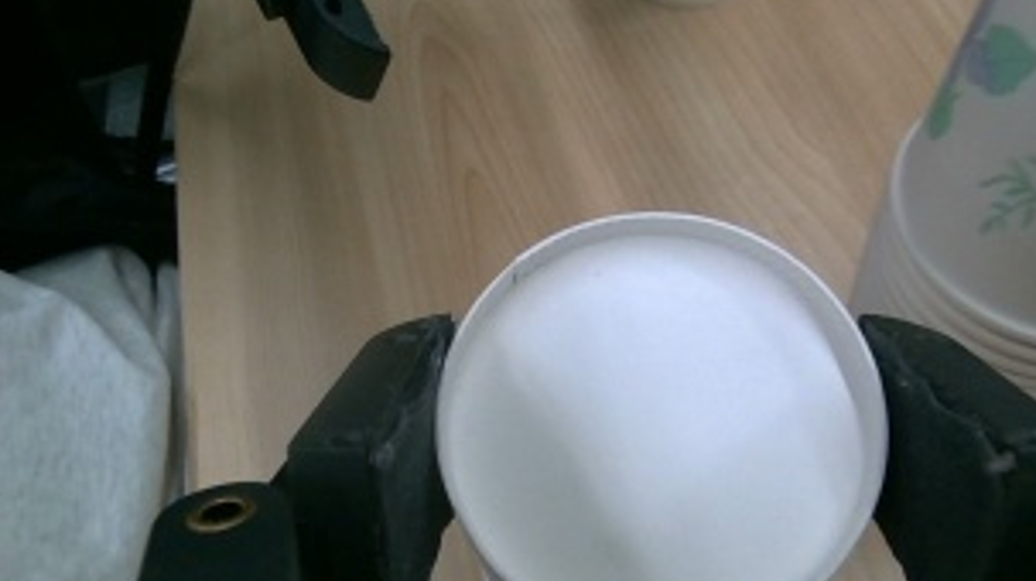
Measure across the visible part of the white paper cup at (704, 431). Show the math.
Real size ≈ 4.9 cm
Edge pixels: (466, 527), (873, 365)
Apparent size = sqrt((873 - 466)^2 + (527 - 365)^2) = 438 px
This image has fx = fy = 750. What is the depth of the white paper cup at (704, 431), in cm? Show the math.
Distance from the camera = focal length * real size / apparent size = 750 * 4.9 / 438 = 8.4 cm
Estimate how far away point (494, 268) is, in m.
0.284
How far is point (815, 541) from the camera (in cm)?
7.9
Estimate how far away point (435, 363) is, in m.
0.086
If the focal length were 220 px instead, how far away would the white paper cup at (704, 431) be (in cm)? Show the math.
Distance from the camera = focal length * real size / apparent size = 220 * 4.9 / 438 = 2.5 cm
